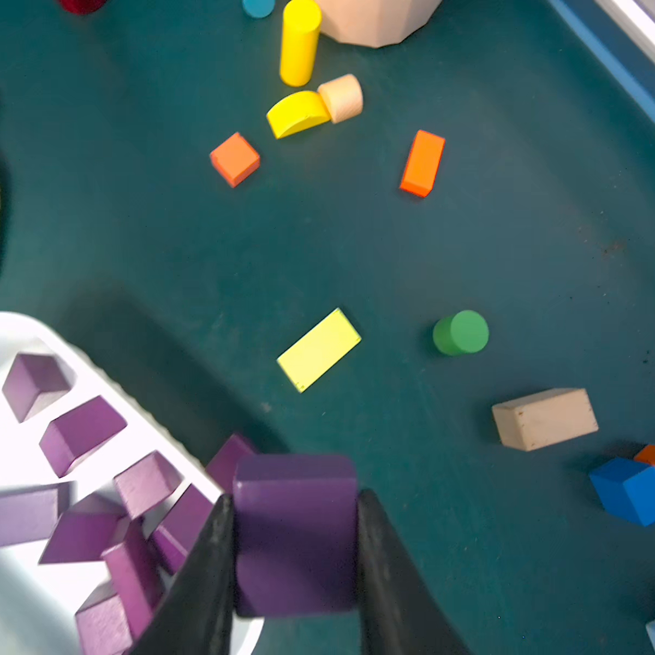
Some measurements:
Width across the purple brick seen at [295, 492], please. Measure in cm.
2.7 cm
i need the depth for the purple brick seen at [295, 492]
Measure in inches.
The camera is 3.3 in from the purple brick seen at [295, 492].
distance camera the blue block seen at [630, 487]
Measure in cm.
The blue block seen at [630, 487] sits about 26.6 cm away.
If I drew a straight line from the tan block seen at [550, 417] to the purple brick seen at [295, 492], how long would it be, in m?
Somewhere around 0.272 m.
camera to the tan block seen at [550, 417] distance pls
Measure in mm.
272 mm or so.
